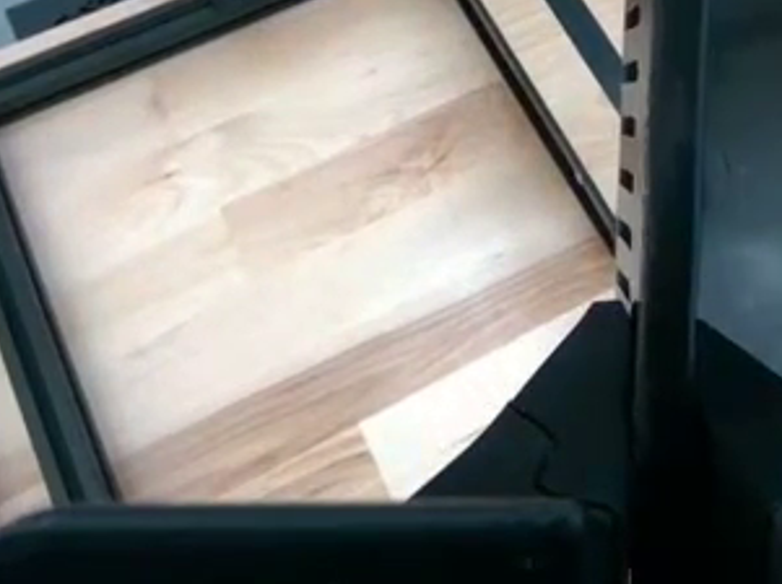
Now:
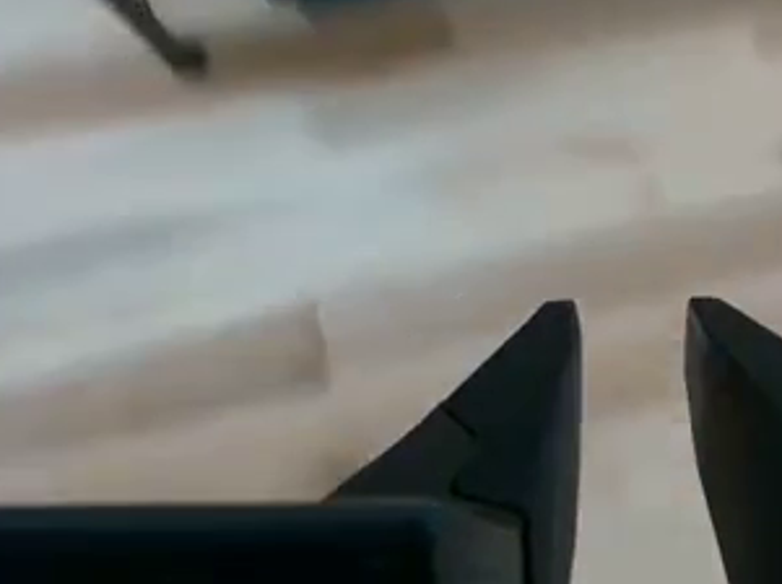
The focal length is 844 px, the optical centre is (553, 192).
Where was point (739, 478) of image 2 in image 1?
on the gripper
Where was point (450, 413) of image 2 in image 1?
on the gripper
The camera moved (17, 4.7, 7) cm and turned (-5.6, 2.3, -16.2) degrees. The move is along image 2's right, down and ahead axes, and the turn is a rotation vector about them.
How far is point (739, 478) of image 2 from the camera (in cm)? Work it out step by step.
Same point in image 1: it moves with the camera, so can't triangulate
Depth ~ 8.3 cm
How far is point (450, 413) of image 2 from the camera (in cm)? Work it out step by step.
Same point in image 1: it moves with the camera, so can't triangulate
Depth ~ 7.4 cm
